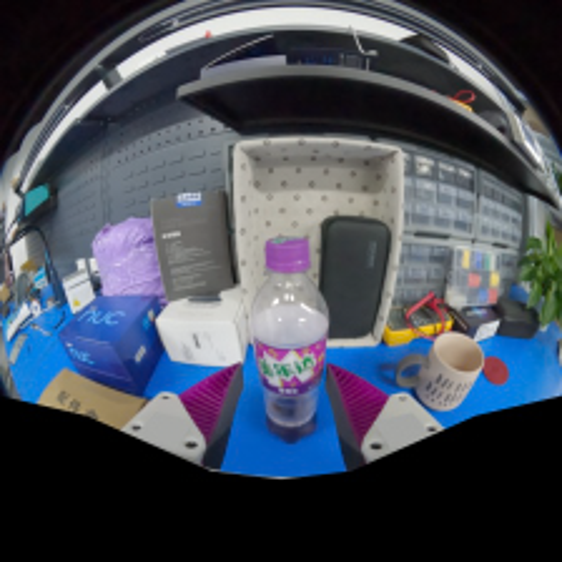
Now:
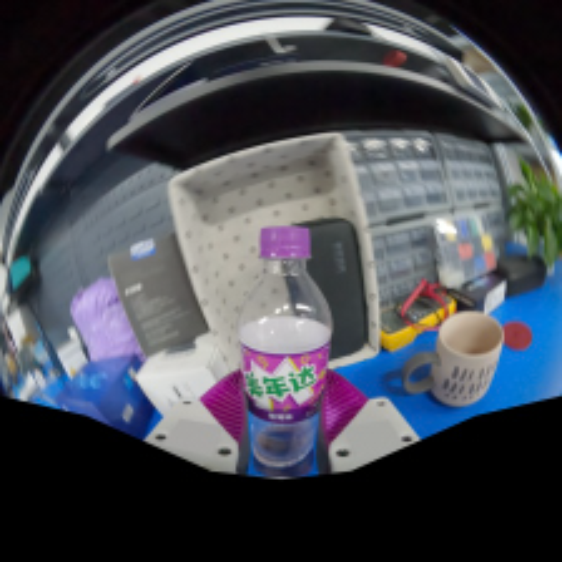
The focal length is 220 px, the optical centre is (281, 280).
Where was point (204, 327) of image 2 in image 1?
[232, 283]
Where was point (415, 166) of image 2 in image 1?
[453, 193]
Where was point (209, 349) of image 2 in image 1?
[234, 305]
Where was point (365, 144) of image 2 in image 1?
[416, 160]
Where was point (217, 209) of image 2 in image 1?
[270, 179]
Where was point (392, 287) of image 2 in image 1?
[403, 290]
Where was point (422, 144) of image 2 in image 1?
[465, 175]
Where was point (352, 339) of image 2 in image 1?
[360, 326]
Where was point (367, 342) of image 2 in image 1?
[371, 332]
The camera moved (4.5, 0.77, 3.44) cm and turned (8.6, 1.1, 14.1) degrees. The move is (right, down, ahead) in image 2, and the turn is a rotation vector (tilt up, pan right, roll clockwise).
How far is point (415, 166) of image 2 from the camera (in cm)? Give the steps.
Same point in image 1: (453, 193)
Lens distortion: too large to triangulate
Estimated depth ≈ 33.1 cm
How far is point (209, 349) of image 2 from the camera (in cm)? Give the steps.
Same point in image 1: (234, 305)
Lens distortion: too large to triangulate
Estimated depth ≈ 31.4 cm
